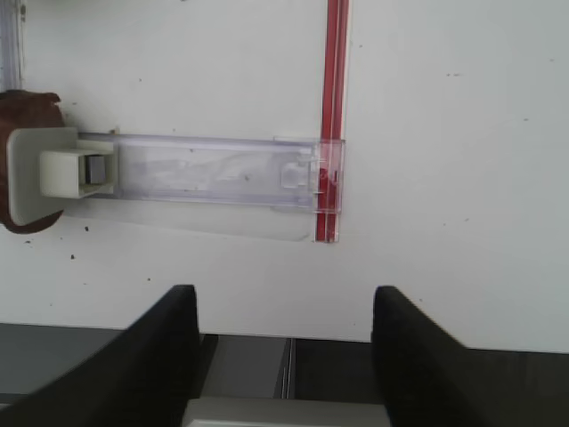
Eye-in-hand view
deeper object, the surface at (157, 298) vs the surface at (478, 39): surface at (157, 298)
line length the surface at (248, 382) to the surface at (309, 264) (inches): 3
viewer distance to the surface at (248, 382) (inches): 10
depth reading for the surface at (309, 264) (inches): 9
